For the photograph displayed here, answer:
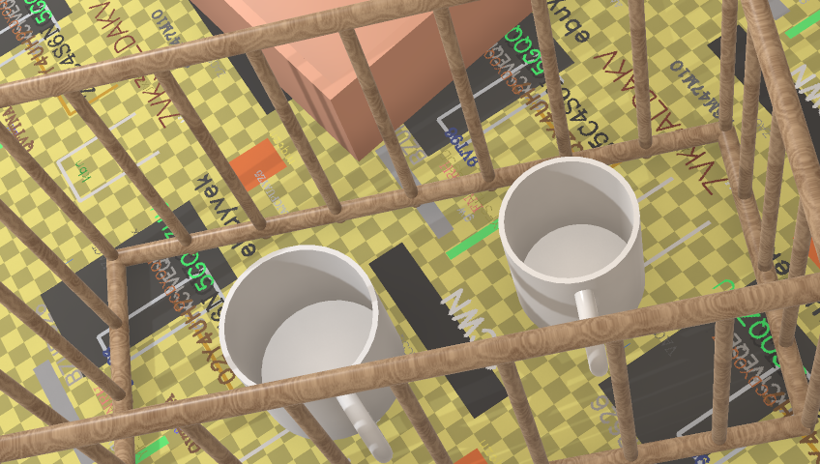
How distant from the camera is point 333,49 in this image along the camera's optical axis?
89.3 centimetres

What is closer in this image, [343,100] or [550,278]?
[550,278]

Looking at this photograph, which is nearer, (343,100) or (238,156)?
(343,100)

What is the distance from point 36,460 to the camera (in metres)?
0.811

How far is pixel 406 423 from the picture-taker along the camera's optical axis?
77.9 cm

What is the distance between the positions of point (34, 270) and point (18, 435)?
0.944 ft

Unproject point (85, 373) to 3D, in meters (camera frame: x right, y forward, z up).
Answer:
(-0.178, 0.761, -0.078)

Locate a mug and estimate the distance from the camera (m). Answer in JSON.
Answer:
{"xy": [309, 333], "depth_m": 0.809}

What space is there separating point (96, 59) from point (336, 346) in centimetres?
27.8

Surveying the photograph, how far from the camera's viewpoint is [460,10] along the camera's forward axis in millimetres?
822

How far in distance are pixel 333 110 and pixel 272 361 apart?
0.492 feet

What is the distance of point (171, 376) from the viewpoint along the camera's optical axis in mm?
819

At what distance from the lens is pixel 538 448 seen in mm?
691

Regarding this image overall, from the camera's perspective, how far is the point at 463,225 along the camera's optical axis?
32.50 inches

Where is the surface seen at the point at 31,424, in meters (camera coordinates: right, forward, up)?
(-0.224, 0.822, -0.114)

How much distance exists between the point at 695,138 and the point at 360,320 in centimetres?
22.2

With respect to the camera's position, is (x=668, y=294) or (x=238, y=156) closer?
(x=668, y=294)

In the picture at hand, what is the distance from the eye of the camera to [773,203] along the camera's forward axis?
0.689 meters
